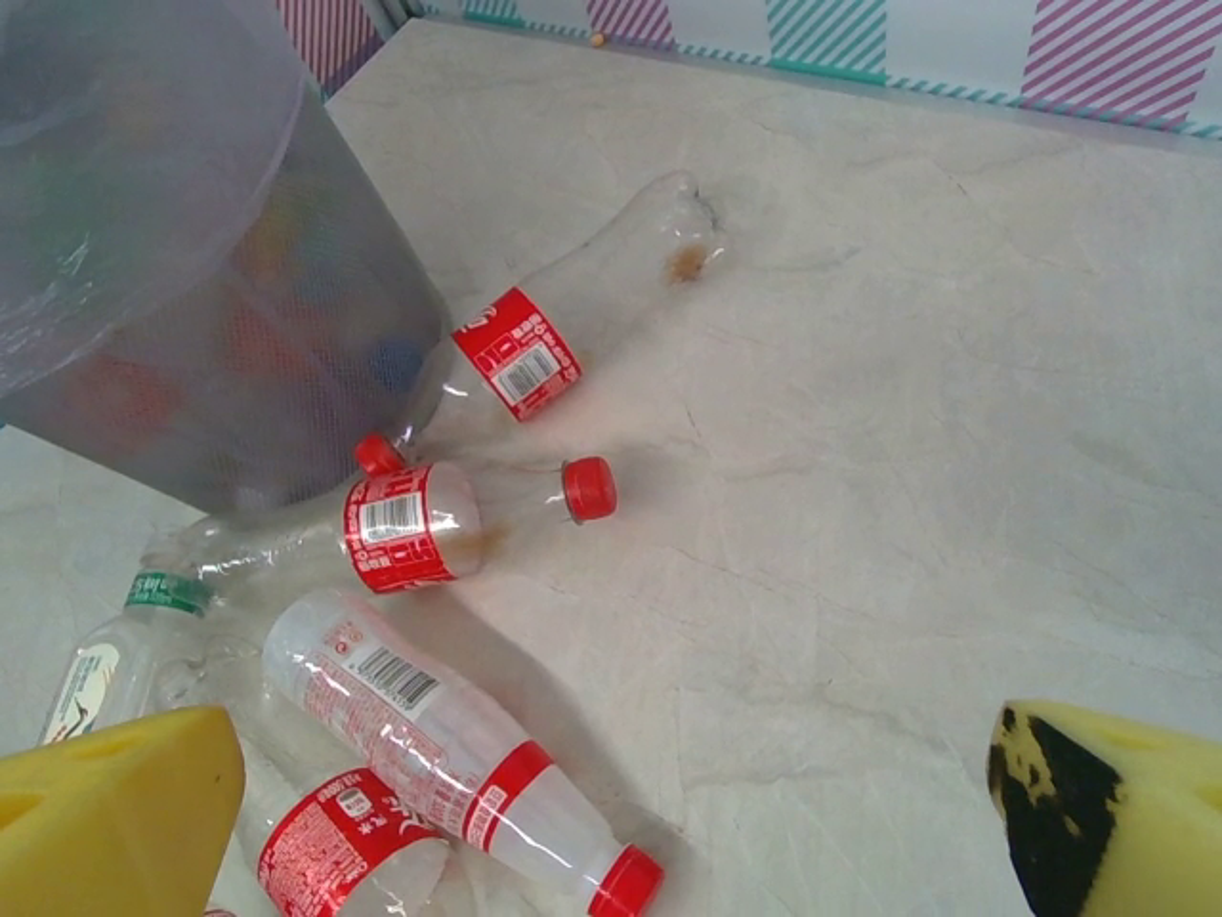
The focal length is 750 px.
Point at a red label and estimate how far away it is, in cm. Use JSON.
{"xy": [516, 348], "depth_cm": 39.3}
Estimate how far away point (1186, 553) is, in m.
0.301
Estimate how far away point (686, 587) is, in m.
0.361
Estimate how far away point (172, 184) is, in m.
0.276
